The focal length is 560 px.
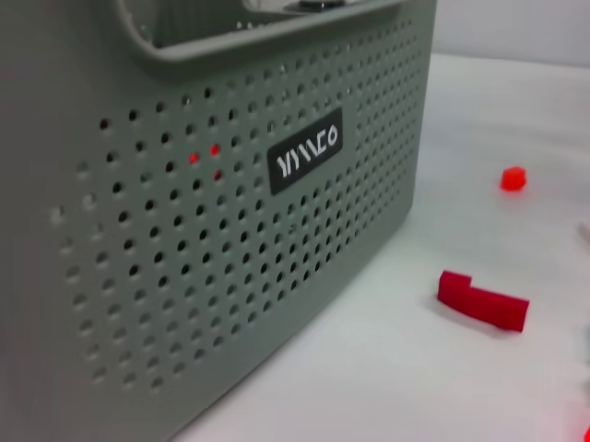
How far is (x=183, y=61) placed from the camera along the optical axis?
17.0 centimetres

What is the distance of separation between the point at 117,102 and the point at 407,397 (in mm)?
181

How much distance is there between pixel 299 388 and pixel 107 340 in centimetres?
10.8

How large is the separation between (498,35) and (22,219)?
86.3 cm

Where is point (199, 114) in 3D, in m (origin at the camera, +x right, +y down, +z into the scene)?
(-0.030, -0.037, 0.191)

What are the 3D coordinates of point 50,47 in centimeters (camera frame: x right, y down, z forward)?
(-6.0, -4.5, 14.4)

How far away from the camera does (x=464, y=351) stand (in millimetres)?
285

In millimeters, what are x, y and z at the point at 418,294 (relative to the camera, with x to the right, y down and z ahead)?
(75, 41, 329)

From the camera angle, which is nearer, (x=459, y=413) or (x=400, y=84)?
(x=459, y=413)

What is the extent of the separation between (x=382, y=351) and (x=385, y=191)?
102 millimetres

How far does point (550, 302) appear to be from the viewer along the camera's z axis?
1.045ft

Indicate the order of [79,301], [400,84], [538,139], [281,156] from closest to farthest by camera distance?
[79,301]
[281,156]
[400,84]
[538,139]

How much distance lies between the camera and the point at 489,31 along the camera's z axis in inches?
34.24

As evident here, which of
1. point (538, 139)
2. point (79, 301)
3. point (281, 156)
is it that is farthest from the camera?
point (538, 139)

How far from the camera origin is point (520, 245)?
375 mm

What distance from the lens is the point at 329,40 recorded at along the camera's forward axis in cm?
24.0

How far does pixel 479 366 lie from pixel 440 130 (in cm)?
35.9

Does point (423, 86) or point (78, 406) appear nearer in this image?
point (78, 406)

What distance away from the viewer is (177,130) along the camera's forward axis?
0.608 ft

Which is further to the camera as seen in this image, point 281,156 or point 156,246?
point 281,156

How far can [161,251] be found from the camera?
19.5 centimetres

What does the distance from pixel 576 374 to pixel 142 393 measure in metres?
0.199

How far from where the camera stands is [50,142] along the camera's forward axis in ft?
0.500
